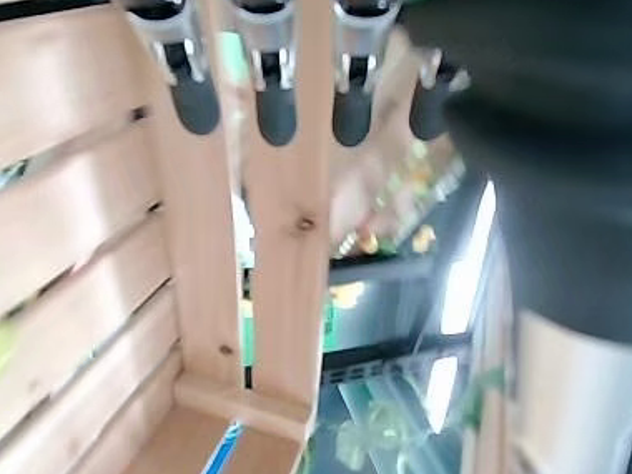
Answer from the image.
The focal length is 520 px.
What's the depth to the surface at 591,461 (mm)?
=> 76
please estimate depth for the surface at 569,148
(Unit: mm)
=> 54
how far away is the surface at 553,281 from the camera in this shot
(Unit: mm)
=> 64
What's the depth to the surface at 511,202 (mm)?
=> 62
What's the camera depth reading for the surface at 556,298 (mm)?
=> 65
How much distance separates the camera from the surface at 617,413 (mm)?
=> 70
